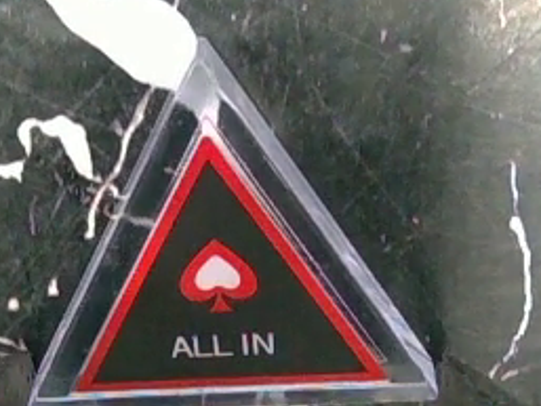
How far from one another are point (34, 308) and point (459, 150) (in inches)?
3.00

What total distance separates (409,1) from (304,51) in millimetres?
16

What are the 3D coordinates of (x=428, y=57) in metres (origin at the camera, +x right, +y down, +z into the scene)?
(0.023, -0.021, 0.122)

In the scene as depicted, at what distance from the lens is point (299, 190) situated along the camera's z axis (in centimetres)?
13.0

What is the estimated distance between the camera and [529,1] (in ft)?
0.387

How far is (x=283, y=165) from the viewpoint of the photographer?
128mm

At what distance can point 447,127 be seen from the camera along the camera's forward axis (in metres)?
0.127

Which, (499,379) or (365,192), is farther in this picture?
(499,379)

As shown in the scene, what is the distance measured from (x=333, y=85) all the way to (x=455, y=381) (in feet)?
0.165

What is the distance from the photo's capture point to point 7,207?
5.19 inches

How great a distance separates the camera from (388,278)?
14.1 centimetres

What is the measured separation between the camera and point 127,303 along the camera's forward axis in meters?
0.133

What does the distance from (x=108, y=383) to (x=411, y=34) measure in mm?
75

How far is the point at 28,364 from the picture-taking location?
0.140 m

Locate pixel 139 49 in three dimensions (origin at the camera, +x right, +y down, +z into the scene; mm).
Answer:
(-19, -22, 120)

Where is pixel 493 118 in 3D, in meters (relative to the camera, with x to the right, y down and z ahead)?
(0.033, -0.012, 0.127)

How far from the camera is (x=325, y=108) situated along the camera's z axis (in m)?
0.125

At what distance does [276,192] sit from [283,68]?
0.75 inches

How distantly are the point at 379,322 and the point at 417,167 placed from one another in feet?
0.089
